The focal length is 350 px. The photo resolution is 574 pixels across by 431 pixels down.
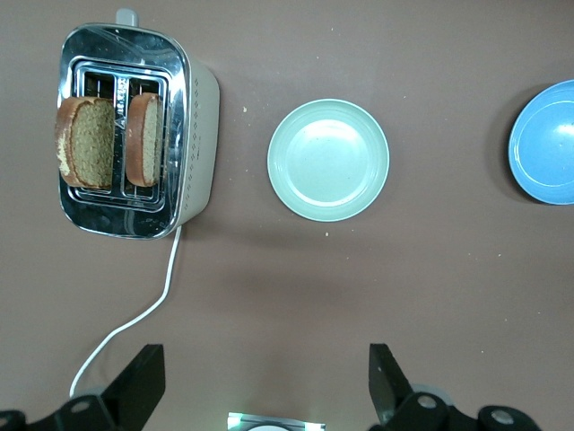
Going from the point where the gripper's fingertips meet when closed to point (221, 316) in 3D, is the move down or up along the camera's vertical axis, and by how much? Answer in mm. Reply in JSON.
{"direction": "down", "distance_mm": 120}

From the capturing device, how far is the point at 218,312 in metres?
0.651

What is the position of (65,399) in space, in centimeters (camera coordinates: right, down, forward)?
(-45.4, 36.2, 69.5)

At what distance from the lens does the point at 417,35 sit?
1.803ft

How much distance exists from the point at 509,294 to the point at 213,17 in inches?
27.74

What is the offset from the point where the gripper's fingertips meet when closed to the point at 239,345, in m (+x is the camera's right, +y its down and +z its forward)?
(-0.087, 0.179, 0.500)

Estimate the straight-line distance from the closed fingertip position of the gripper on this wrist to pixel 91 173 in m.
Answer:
0.351

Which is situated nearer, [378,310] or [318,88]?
[318,88]

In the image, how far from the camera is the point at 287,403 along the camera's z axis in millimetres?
690

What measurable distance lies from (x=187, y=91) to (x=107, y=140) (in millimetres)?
123

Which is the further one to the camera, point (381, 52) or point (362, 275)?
point (362, 275)

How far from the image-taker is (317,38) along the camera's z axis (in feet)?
1.812

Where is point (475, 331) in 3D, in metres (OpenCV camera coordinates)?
(0.351, 0.212, 0.651)

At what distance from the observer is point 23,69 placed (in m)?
0.569

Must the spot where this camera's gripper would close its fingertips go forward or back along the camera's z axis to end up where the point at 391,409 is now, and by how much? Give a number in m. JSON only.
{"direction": "back", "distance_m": 0.049}

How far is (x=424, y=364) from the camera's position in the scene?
0.667m

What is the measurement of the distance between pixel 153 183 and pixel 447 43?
1.631ft

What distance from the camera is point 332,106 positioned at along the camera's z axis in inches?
21.90

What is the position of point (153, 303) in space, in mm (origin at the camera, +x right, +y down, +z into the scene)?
(-255, 157, 648)

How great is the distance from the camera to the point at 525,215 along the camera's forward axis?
60.5cm

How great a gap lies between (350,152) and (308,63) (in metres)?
0.159

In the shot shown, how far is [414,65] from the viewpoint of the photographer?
1.833 ft

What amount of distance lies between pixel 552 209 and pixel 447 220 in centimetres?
18.3

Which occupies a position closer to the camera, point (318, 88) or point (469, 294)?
point (318, 88)

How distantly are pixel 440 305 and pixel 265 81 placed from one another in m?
0.506
